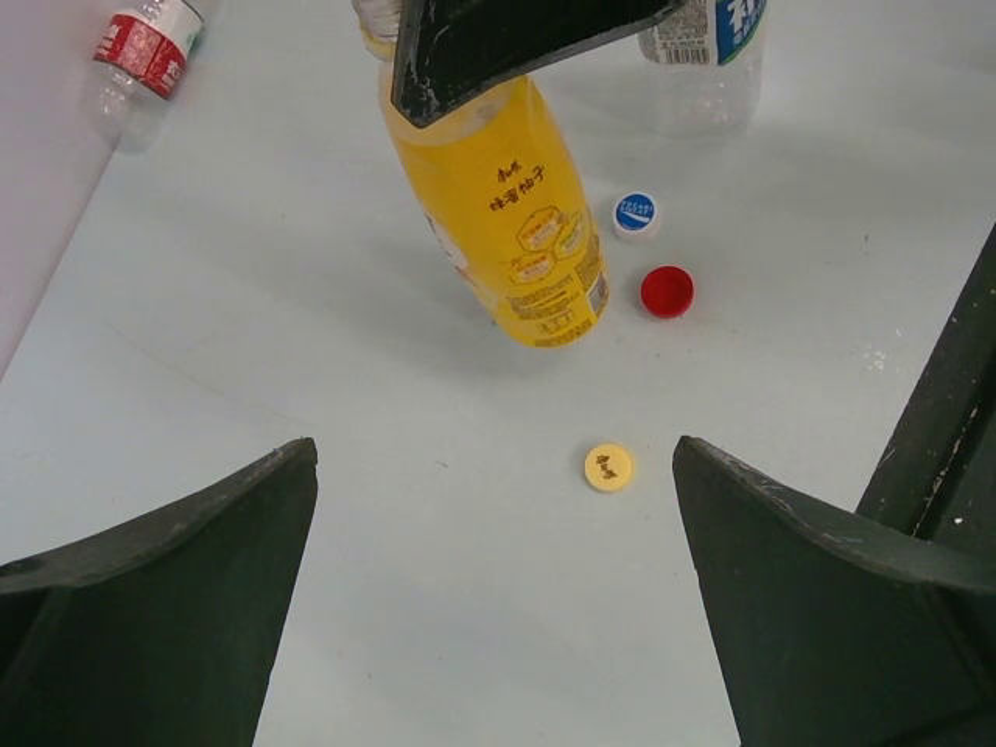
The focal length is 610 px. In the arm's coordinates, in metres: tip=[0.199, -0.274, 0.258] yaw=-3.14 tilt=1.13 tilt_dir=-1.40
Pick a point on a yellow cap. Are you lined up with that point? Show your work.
Yellow cap: at (607, 462)
Where the gripper would land, going straight down: (635, 486)
Gap right in the picture ~ -0.015 m
Gap up in the picture ~ 0.014 m
Picture right, in the arm's axes = (cos(yaw), sin(yaw)) = (cos(-3.14), sin(-3.14)) = (-1.000, -0.002)
Picture up, in the arm's axes = (-sin(yaw), cos(yaw)) = (0.002, -1.000)
Move = gap right * picture right + gap up * picture up = -0.015 * (-1.000, -0.002) + 0.014 * (0.002, -1.000) = (0.015, -0.014) m
Goal = tip + move = (0.199, -0.274) + (0.015, -0.014) = (0.214, -0.288) m
Length of the move = sqrt(0.015**2 + (-0.014)**2) = 0.021 m
Lined up (within 0.02 m)? 0.021 >= 0.02, so no
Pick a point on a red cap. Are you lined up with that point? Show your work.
Red cap: at (669, 287)
Where the gripper would land, going straight down: (635, 486)
Gap right in the picture ~ 0.029 m
Gap up in the picture ~ 0.123 m
Picture right, in the arm's axes = (cos(yaw), sin(yaw)) = (cos(-3.14), sin(-3.14)) = (-1.000, -0.002)
Picture up, in the arm's axes = (-sin(yaw), cos(yaw)) = (0.002, -1.000)
Move = gap right * picture right + gap up * picture up = 0.029 * (-1.000, -0.002) + 0.123 * (0.002, -1.000) = (-0.029, -0.123) m
Goal = tip + move = (0.199, -0.274) + (-0.029, -0.123) = (0.170, -0.397) m
Length of the move = sqrt((-0.029)**2 + (-0.123)**2) = 0.126 m
Lined up (within 0.02 m)? 0.126 >= 0.02, so no
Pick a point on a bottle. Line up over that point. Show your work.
Bottle: at (704, 53)
Where the gripper would land, going straight down: (635, 486)
Gap right in the picture ~ 0.060 m
Gap up in the picture ~ 0.220 m
Picture right, in the arm's axes = (cos(yaw), sin(yaw)) = (cos(-3.14), sin(-3.14)) = (-1.000, -0.002)
Picture up, in the arm's axes = (-sin(yaw), cos(yaw)) = (0.002, -1.000)
Move = gap right * picture right + gap up * picture up = 0.060 * (-1.000, -0.002) + 0.220 * (0.002, -1.000) = (-0.060, -0.220) m
Goal = tip + move = (0.199, -0.274) + (-0.060, -0.220) = (0.139, -0.494) m
Length of the move = sqrt((-0.060)**2 + (-0.220)**2) = 0.228 m
Lined up before the move (within 0.02 m)? 0.228 >= 0.02, so no
